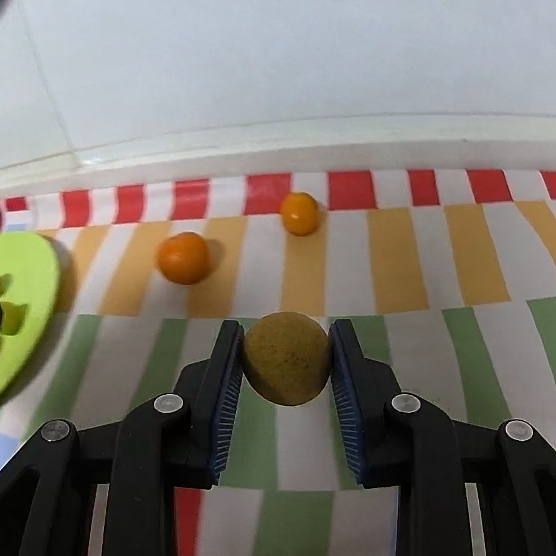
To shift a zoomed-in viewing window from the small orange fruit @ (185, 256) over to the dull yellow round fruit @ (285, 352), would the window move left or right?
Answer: right
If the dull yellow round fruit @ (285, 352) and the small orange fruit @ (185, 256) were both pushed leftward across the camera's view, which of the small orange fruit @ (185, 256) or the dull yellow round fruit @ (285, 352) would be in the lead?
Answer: the small orange fruit
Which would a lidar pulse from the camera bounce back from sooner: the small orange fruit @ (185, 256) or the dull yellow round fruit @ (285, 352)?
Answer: the dull yellow round fruit
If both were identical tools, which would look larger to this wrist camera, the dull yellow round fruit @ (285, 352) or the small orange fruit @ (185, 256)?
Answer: the dull yellow round fruit
